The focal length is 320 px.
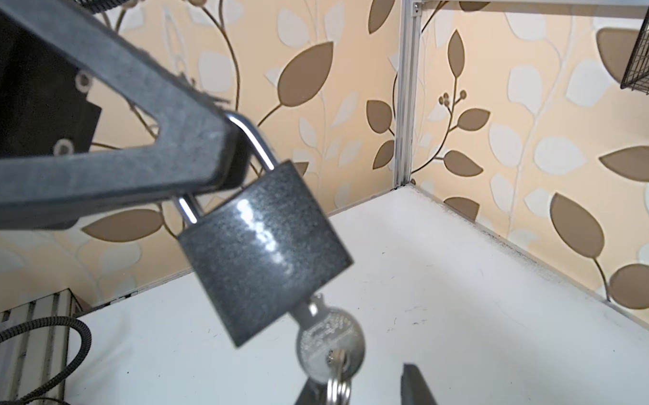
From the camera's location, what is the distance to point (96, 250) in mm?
607

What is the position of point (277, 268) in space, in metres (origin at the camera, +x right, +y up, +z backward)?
(-0.010, -0.014, -0.074)

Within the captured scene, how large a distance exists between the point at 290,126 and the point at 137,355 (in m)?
0.441

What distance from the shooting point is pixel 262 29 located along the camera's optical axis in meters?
0.583

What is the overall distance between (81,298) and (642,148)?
36.43 inches

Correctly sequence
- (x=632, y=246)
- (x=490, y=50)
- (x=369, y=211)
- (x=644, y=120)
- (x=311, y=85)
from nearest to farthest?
(x=644, y=120)
(x=632, y=246)
(x=490, y=50)
(x=311, y=85)
(x=369, y=211)

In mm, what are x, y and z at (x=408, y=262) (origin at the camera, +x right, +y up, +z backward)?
(162, -106, -589)

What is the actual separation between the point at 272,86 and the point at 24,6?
583 mm

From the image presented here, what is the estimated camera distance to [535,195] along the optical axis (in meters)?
0.557

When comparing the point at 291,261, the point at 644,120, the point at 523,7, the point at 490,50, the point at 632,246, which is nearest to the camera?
the point at 291,261

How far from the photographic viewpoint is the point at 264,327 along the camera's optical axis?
0.244 ft

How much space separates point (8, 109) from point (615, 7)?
60.3cm

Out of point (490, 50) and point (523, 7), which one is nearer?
point (523, 7)

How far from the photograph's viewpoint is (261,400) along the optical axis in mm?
415

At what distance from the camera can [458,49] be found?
0.624 m

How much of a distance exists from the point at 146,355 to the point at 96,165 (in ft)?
1.645

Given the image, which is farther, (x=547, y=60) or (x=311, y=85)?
(x=311, y=85)

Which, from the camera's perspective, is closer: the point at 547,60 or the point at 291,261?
the point at 291,261

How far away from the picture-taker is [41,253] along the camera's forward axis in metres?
0.570

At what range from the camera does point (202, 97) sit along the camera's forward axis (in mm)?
79

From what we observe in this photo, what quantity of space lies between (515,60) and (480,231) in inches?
12.46

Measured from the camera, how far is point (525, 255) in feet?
1.970

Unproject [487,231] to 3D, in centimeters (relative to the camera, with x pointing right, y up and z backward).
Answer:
(36.3, -6.0, -66.9)
